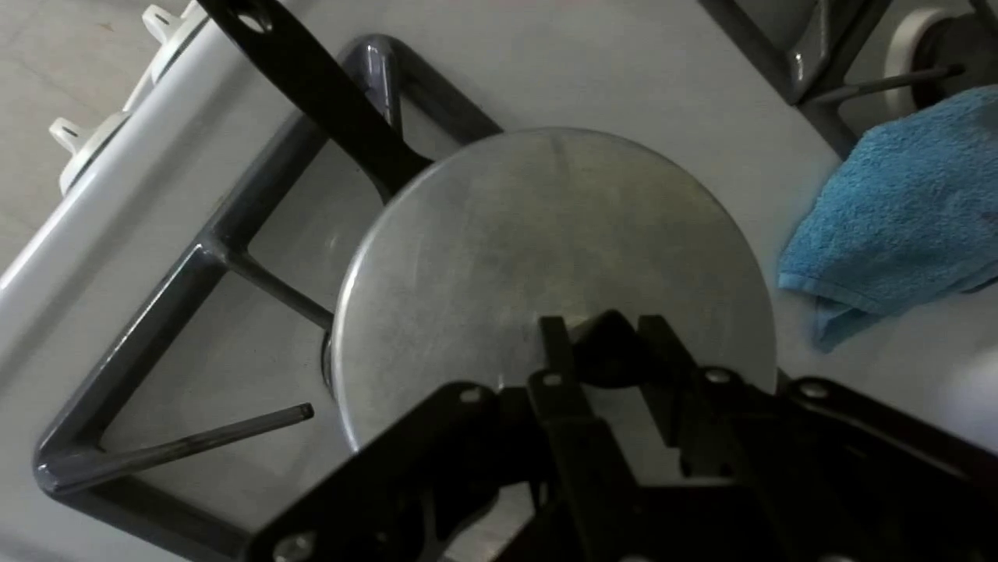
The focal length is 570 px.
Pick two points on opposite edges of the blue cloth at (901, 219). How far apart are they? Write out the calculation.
Physical span ~ 12.8 cm
Opposite edges: (865, 132), (935, 300)
Span in pixels = sqrt((935 - 865)**2 + (300 - 132)**2) = 182 px
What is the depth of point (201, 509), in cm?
29.0
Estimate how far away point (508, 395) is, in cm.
13.1
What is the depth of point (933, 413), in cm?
44.5
